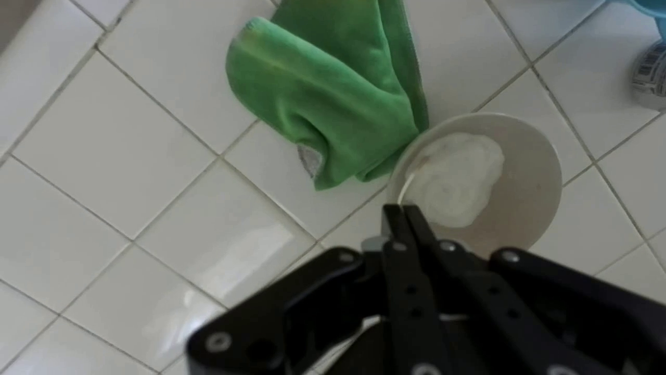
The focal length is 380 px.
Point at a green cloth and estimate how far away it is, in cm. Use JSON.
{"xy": [322, 64], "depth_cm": 24.9}
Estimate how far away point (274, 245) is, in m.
0.342
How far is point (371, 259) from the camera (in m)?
0.130
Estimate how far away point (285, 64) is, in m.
0.249
